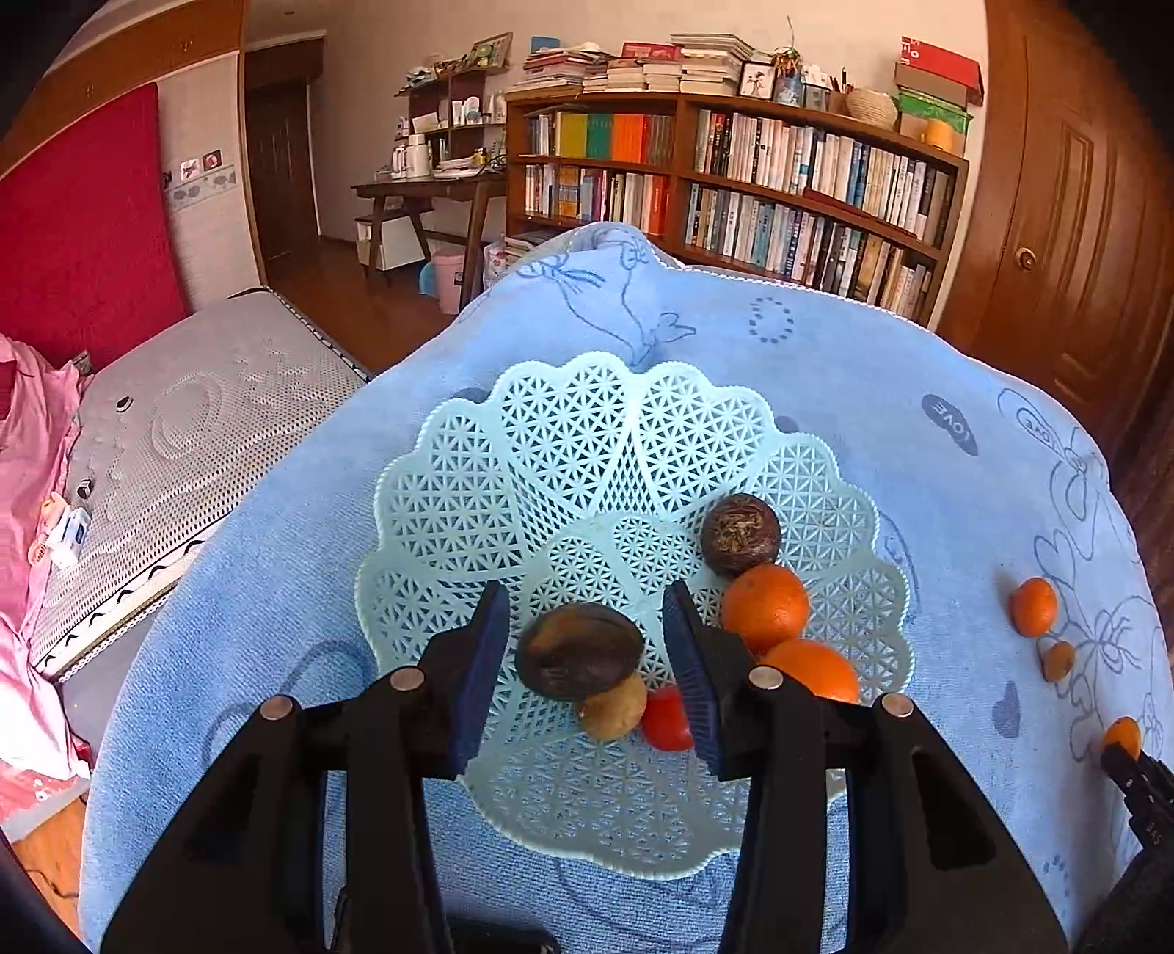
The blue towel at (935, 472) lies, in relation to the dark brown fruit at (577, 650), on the right side of it in the image.
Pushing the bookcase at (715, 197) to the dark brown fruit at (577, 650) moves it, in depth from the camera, closer
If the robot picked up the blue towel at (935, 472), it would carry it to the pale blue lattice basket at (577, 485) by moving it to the left in the frame.
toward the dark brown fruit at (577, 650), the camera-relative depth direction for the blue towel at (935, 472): closer
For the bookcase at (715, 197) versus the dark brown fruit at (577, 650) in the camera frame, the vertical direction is up.
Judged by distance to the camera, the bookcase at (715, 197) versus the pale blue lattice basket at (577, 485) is farther.
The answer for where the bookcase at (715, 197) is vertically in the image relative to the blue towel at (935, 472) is up.
